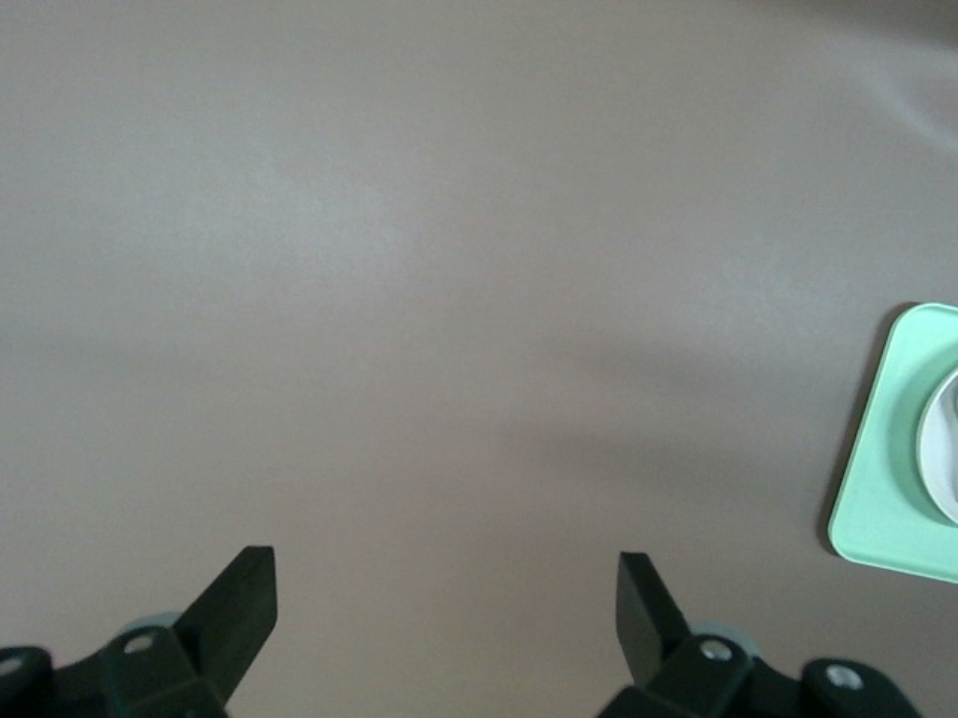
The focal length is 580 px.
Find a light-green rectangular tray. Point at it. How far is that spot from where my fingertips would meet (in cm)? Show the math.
Where the fingertips would meet: pixel (447, 584), depth ≈ 16.4 cm
Light-green rectangular tray: pixel (886, 524), depth ≈ 58.0 cm
Ahead = object depth − fingertip depth = 58.0 − 16.4 = 41.6 cm
Right of the fingertips ≈ 41.7 cm
Down from the fingertips ≈ 9.8 cm
Straight-line distance = √(ahead² + right² + down²) = √(41.6² + 41.7² + 9.8²) = 59.7 cm
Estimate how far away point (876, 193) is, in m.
0.546
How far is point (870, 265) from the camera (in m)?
0.554
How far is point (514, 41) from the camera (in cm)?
52.5
